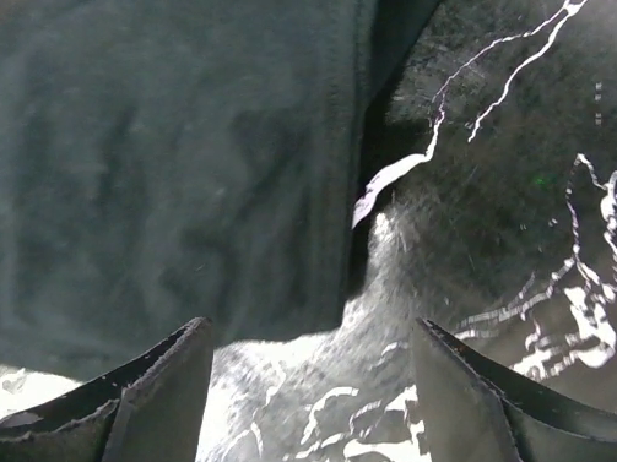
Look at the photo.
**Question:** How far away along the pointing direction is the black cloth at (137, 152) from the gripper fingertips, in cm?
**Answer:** About 5.0 centimetres.

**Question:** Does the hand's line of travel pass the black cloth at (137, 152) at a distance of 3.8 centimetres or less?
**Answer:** No.

